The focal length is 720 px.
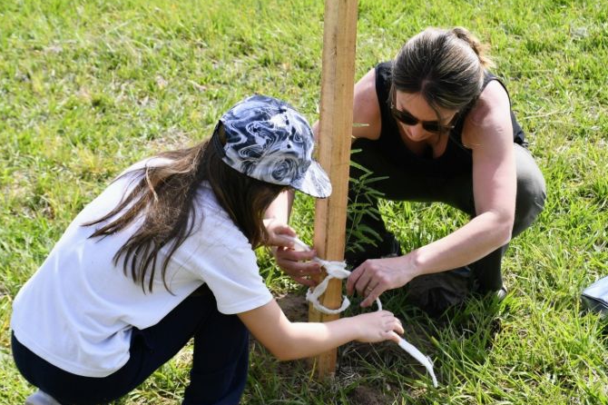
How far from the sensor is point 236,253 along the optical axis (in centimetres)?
176

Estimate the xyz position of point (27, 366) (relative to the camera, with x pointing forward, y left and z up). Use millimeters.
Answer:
(1903, 744, -441)

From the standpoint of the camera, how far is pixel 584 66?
413cm

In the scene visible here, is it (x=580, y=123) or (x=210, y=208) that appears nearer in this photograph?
(x=210, y=208)

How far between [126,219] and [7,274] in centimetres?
119

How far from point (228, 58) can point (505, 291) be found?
233 centimetres

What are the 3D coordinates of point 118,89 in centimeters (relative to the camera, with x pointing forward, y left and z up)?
(403, 105, 64)

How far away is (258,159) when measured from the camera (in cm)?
169

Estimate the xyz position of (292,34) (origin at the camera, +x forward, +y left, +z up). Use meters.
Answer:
(4.46, 0.07, 1.05)

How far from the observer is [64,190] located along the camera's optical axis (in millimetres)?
3187

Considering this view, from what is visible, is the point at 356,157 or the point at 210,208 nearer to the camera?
the point at 210,208

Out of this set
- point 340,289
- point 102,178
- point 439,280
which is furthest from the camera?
point 102,178

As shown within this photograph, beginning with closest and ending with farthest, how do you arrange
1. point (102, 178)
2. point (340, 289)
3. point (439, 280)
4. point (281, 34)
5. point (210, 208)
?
point (210, 208)
point (340, 289)
point (439, 280)
point (102, 178)
point (281, 34)

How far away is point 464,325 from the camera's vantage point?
2624mm

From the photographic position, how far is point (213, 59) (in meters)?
4.33

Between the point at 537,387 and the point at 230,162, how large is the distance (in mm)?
1313

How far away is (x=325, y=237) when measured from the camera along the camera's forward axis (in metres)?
2.09

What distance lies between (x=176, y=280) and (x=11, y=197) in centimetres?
167

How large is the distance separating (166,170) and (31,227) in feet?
4.65

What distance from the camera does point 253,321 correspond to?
1865mm

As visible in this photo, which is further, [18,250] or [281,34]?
[281,34]

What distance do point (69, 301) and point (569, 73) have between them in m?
3.30

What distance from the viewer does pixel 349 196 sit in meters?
2.53
